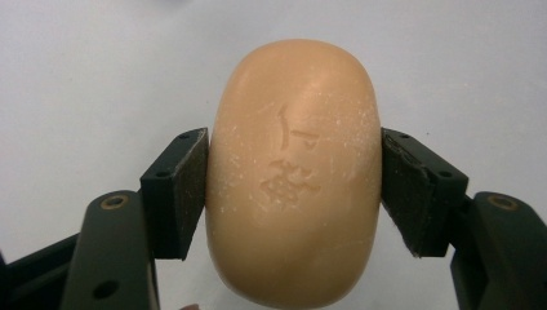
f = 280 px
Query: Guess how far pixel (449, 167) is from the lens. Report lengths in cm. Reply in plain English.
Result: The camera is 7.7 centimetres from pixel (449, 167).
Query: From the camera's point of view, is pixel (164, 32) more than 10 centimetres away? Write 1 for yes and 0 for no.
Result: 1
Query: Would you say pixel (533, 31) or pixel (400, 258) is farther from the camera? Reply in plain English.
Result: I think pixel (533, 31).
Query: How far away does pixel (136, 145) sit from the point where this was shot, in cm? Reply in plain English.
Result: Estimated at 18.6 centimetres.
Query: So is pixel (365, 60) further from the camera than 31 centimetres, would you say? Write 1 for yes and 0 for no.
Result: 0
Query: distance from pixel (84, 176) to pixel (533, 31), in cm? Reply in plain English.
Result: Close to 31.7 centimetres.
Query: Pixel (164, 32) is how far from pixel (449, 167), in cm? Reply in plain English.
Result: About 20.2 centimetres apart.
